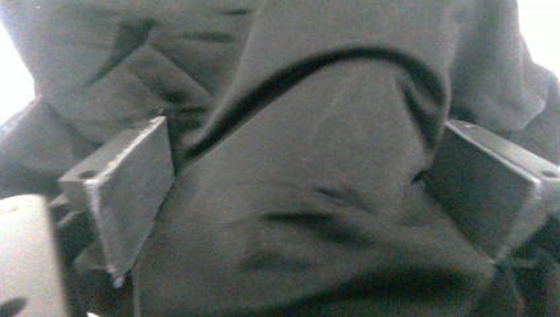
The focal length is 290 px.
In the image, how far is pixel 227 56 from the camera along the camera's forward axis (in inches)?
3.80

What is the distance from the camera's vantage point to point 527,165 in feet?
0.22

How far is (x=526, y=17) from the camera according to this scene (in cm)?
15.2

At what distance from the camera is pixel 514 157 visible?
70 mm

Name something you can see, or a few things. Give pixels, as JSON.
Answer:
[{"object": "cloth", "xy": [311, 164]}]

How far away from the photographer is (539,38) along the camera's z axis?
0.15 m

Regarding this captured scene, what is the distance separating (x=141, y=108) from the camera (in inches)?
3.82

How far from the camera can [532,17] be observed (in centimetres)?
15.2

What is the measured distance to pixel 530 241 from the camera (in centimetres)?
6.8
